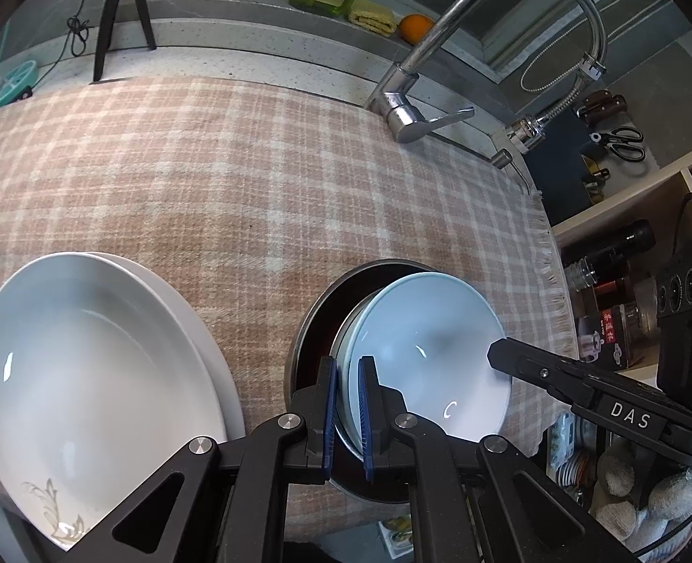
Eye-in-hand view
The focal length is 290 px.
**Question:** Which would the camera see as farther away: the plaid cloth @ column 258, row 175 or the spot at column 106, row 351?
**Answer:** plaid cloth @ column 258, row 175

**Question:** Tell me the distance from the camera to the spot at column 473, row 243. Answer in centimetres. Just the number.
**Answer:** 32.1

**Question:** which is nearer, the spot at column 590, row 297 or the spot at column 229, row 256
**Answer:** spot at column 229, row 256

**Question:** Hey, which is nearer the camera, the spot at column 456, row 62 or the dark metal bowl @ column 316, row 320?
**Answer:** dark metal bowl @ column 316, row 320

